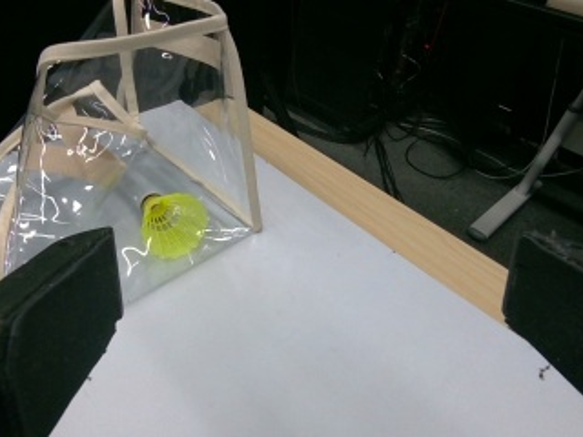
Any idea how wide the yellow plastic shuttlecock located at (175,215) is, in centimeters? 6.1
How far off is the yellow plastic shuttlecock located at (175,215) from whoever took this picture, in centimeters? 39.2
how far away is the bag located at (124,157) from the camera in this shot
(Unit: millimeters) 380
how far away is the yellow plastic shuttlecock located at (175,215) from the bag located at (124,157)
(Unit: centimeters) 7.4
